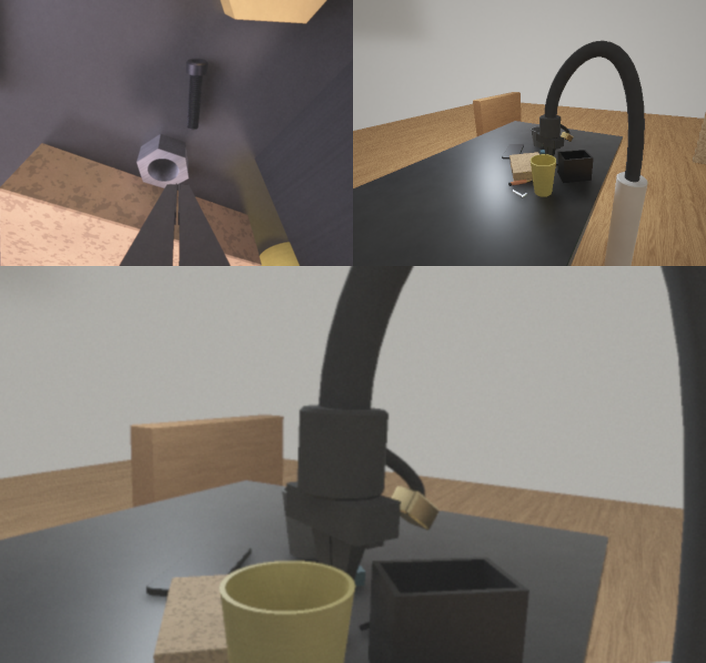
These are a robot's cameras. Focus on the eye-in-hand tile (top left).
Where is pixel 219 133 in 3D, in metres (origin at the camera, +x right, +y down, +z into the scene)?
(0.024, 0.001, 0.114)

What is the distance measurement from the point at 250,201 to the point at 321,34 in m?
0.105

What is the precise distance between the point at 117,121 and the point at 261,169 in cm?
8.2

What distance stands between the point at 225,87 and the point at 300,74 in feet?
0.110

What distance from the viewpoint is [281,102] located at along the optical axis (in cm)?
10.2

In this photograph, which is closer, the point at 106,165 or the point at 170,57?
the point at 170,57

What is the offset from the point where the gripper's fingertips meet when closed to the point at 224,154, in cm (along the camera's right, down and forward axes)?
(2.7, -1.6, 1.6)

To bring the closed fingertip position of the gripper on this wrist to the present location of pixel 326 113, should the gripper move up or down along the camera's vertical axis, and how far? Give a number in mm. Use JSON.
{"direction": "up", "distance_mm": 37}

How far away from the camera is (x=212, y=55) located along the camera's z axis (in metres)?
0.091

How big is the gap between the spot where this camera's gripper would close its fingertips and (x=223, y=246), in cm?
4.9

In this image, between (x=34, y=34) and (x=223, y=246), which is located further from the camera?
(x=223, y=246)

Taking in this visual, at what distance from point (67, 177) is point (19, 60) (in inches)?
2.37

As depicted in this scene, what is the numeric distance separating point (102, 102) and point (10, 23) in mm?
47

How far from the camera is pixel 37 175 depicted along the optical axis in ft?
0.343

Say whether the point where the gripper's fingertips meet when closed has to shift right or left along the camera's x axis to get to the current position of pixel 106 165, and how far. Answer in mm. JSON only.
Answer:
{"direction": "left", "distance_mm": 44}

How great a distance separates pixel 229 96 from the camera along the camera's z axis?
3.99 inches

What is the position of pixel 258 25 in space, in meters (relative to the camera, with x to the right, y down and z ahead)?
(0.033, -0.043, 0.084)

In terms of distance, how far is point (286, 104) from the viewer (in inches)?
4.04

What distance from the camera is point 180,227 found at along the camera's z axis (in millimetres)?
82

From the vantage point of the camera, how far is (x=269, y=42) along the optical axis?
8.7 cm

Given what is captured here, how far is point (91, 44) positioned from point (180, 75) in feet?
0.134

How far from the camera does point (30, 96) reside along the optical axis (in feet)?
0.344

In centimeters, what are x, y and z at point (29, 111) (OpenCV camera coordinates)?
(-7.8, -1.1, 11.0)

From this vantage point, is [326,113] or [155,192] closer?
[326,113]

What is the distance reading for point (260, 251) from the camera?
0.590ft
